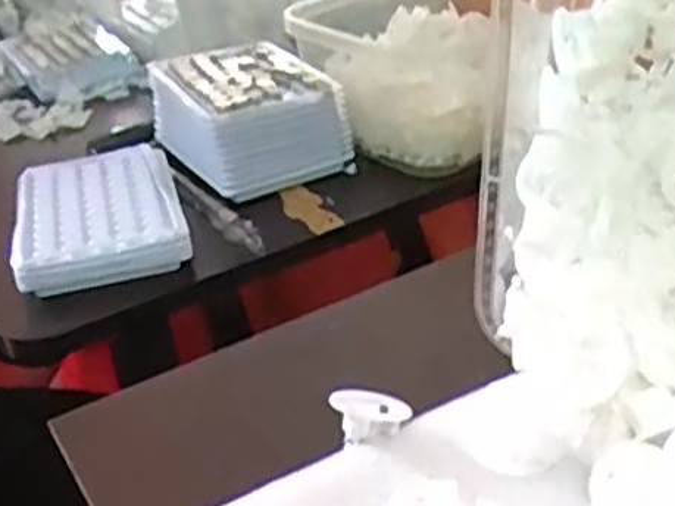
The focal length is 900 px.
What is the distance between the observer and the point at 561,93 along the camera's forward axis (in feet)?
1.407

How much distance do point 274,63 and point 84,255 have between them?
200 mm

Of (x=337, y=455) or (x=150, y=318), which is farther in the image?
(x=150, y=318)

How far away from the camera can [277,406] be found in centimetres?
45.2

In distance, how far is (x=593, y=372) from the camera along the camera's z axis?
333 mm

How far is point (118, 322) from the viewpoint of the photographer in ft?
1.613

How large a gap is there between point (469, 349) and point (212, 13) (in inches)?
15.12

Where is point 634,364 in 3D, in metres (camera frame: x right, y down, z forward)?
(0.106, 0.040, 0.327)

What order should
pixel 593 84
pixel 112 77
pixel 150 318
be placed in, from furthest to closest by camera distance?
pixel 112 77 > pixel 150 318 > pixel 593 84

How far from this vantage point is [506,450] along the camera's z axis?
1.130 ft

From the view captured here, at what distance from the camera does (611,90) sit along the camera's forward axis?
44.0 centimetres

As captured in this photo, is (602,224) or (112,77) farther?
(112,77)

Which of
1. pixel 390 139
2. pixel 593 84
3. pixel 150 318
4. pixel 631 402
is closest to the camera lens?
pixel 631 402

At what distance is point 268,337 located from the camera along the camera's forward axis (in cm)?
44.2

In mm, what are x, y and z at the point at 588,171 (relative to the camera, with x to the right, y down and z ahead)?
(108, -35, 392)

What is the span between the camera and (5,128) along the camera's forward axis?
28.45 inches

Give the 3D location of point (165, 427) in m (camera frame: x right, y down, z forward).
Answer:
(-0.082, 0.083, 0.428)

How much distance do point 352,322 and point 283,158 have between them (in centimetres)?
15.6

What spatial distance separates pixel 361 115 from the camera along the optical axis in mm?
586

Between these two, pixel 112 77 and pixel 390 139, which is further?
pixel 112 77

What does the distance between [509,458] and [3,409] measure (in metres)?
0.633

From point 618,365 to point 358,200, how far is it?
26.4 cm

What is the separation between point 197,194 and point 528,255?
10.56 inches
